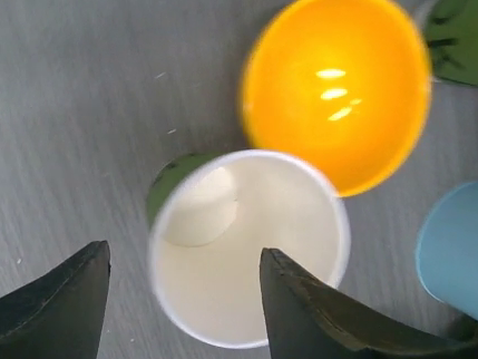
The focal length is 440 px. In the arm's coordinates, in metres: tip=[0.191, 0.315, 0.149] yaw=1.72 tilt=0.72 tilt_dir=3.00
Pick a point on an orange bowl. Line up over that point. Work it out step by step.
Orange bowl: at (337, 85)
Going straight down, the gripper lands at: (133, 193)
Offset right in the picture ≈ 0.126 m
Offset up in the picture ≈ 0.069 m
Picture right, in the arm's axes = (cos(yaw), sin(yaw)) = (cos(1.72), sin(1.72)) = (-0.149, 0.989)
Picture up, in the arm's axes = (-sin(yaw), cos(yaw)) = (-0.989, -0.149)
Move = offset right × picture right + offset up × picture up = 0.126 × (-0.149, 0.989) + 0.069 × (-0.989, -0.149) = (-0.087, 0.114) m
Target = tip + move = (0.191, 0.315) + (-0.087, 0.114) = (0.104, 0.429) m
Length of the move = √((-0.087)² + 0.114²) = 0.143 m
Lined up to begin with (within 0.02 m)? 0.143 ≥ 0.02, so no
